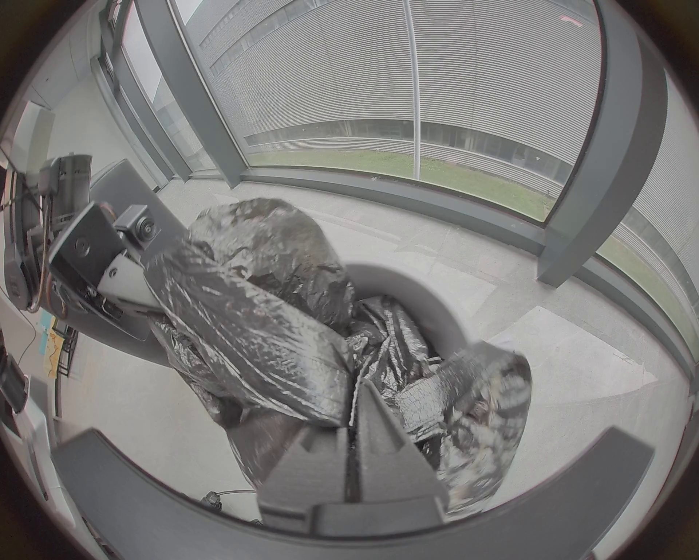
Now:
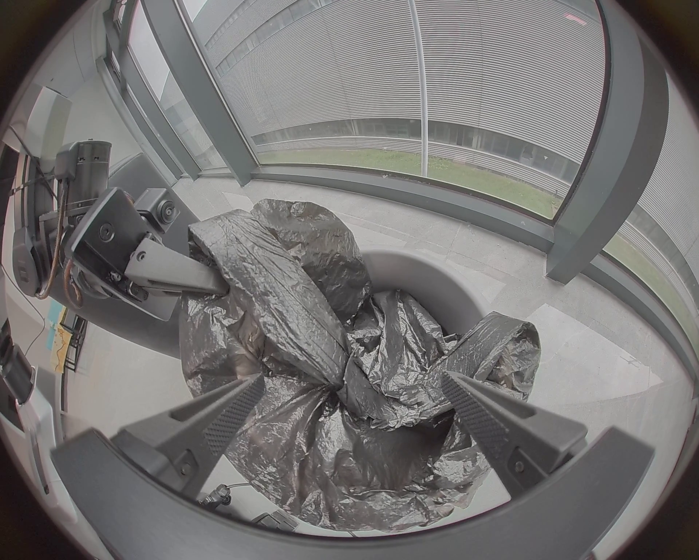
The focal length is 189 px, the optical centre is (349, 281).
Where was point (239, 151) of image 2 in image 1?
[229, 152]
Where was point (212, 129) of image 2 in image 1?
[202, 130]
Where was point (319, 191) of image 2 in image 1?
[308, 194]
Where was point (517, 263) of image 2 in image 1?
[509, 266]
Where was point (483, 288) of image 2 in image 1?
[473, 292]
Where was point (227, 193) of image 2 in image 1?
[217, 194]
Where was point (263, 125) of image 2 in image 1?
[254, 126]
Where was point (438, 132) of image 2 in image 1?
[430, 133]
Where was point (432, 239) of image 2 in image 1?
[422, 243]
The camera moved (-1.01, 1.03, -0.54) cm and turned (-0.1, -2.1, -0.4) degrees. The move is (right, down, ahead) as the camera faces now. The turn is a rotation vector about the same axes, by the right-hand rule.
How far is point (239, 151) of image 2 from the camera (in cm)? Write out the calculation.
Same point in image 1: (229, 152)
Lens distortion: too large to triangulate
Depth by eye: about 83.4 cm
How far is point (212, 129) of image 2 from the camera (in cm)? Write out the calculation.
Same point in image 1: (202, 130)
Lens distortion: too large to triangulate
Depth by eye: about 65.9 cm
